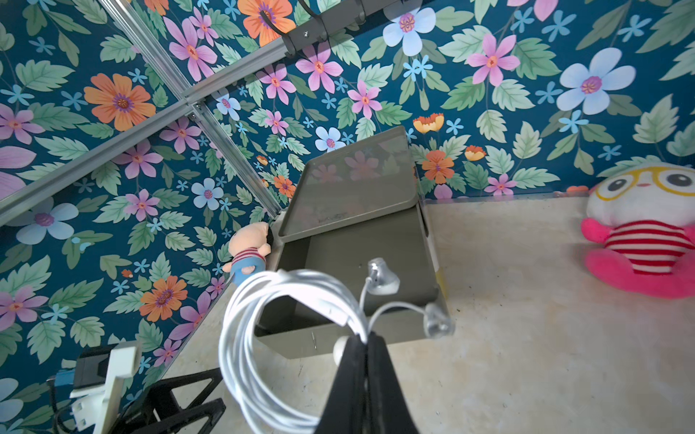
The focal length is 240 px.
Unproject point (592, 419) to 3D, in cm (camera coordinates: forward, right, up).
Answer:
(26.0, 25.0, -20.9)

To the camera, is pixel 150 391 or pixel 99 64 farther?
pixel 99 64

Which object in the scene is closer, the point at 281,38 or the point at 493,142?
the point at 281,38

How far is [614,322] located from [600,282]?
0.181ft

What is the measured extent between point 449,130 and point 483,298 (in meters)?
0.297

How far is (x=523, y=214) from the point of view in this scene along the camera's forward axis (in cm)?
46.7

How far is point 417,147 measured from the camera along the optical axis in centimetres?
53.3

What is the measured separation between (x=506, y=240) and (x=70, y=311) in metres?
0.870

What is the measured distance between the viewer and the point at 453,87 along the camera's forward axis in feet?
1.423

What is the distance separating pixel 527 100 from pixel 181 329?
938 millimetres

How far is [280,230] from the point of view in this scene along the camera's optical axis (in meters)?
0.346

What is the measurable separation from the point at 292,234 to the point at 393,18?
1.177 feet

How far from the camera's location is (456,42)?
1.277 ft

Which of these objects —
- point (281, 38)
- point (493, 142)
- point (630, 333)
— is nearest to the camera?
point (630, 333)

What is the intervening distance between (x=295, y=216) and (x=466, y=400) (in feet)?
1.059

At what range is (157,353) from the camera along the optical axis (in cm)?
62.0

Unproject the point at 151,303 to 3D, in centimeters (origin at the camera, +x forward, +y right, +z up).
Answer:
(61.0, -52.2, -21.6)

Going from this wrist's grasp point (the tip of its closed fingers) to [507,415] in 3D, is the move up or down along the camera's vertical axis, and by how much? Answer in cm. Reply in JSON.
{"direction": "down", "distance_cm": 17.4}

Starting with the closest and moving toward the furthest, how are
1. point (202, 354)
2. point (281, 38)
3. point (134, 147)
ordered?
1. point (281, 38)
2. point (202, 354)
3. point (134, 147)

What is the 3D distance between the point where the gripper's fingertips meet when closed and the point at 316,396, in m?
0.370

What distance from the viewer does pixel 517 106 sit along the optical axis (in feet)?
1.378

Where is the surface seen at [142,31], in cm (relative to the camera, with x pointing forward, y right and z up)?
(56.5, -50.5, 39.1)

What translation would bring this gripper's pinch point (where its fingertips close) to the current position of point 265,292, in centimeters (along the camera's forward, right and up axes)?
(1.7, -4.4, 1.6)

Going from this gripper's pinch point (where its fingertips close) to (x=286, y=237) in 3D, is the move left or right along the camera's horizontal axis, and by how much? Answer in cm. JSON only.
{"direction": "left", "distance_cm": 9.7}

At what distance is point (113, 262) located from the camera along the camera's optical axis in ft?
1.809

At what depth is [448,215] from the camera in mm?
535

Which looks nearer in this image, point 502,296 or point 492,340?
point 492,340
